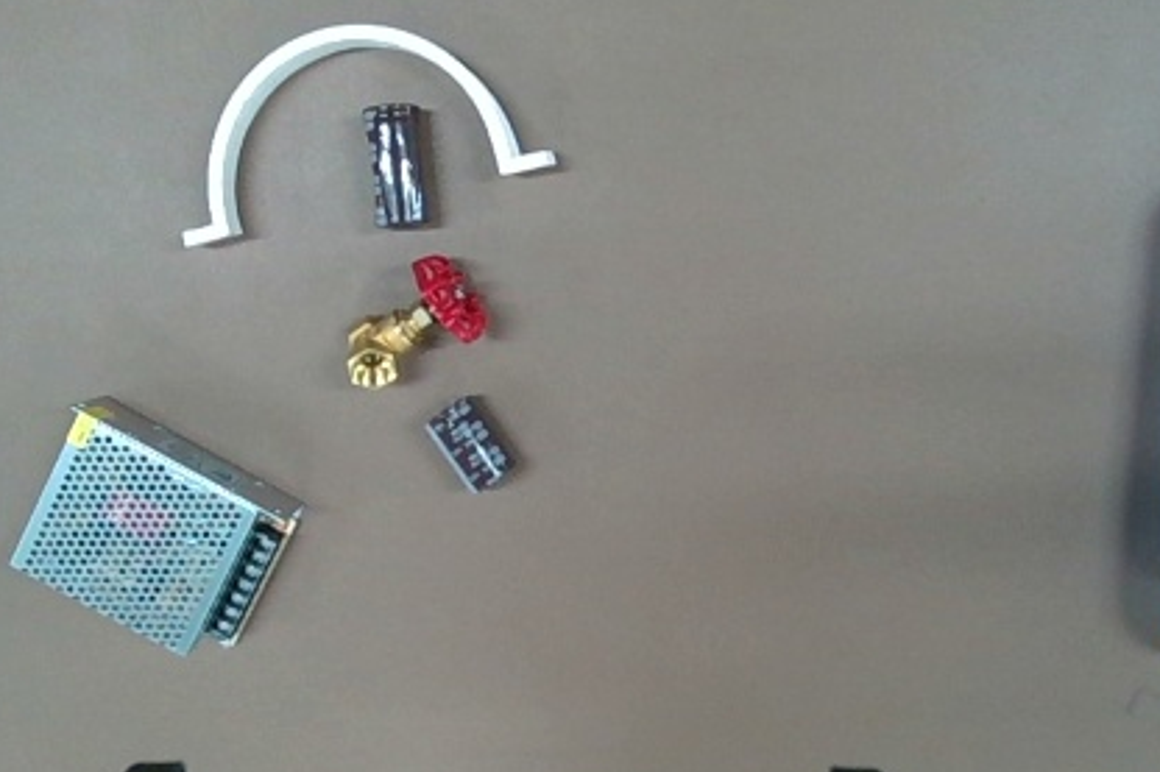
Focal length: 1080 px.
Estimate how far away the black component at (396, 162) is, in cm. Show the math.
True size ≈ 6.2 cm
Edges: (392, 104), (401, 226)
Size in the image = sqrt((401 - 392)^2 + (226 - 104)^2) = 122 px
Distance = focal length * true size / size in the image = 1080 * 6.2 / 122 = 54.9 cm
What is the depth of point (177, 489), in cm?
58.1
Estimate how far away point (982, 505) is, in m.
0.598
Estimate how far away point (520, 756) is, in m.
0.637
